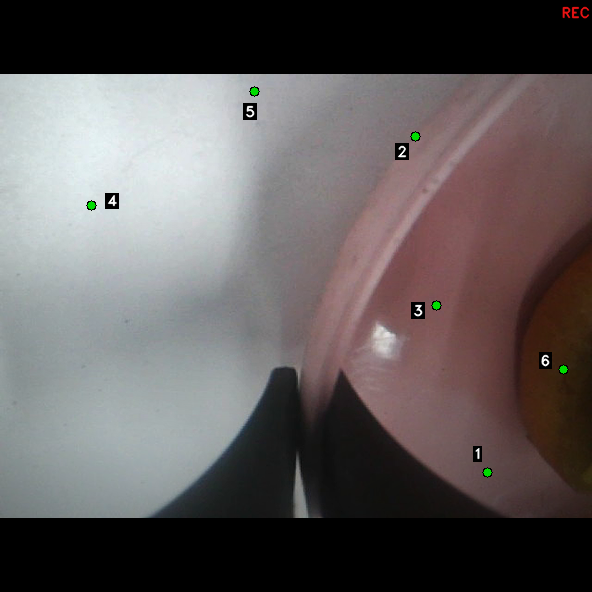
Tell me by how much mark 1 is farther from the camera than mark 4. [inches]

It's 1.5 inches farther away.

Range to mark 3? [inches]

5.0 inches, roughly.

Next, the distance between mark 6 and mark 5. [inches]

About 4.4 inches.

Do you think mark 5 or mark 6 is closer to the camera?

Pretty sure it's mark 5.

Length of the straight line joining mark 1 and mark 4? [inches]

The distance is about 5.5 inches.

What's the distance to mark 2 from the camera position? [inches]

Around 4.9 inches.

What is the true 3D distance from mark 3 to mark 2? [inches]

Somewhere around 1.8 inches.

